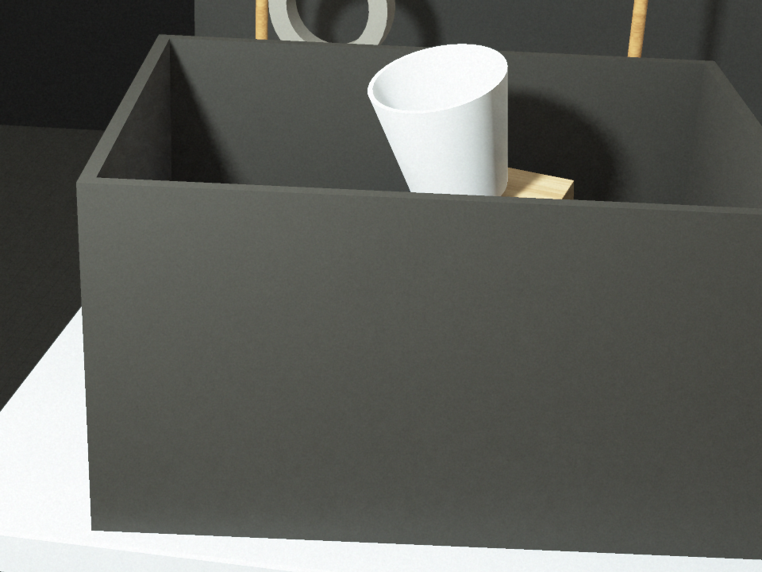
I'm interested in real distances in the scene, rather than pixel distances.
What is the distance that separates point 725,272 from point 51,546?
418mm

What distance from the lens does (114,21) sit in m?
4.211

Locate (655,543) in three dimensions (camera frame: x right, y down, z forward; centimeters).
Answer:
(16.3, 15.3, 86.2)

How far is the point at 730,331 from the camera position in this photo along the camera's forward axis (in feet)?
2.635

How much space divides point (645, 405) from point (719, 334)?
0.059 metres

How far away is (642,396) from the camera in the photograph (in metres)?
0.821

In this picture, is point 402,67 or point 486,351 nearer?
point 486,351

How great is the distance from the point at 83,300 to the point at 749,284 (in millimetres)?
364

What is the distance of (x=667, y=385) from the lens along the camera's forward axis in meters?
0.818

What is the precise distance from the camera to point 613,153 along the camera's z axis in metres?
1.068

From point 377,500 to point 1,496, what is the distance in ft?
0.765

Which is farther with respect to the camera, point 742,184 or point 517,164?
point 517,164

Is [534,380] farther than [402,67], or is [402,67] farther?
[402,67]

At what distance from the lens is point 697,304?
79.7 cm

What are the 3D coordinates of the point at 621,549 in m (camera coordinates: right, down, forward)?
(0.143, 0.156, 0.864)

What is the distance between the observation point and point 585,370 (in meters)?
0.814

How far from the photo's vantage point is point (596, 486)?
0.846 metres
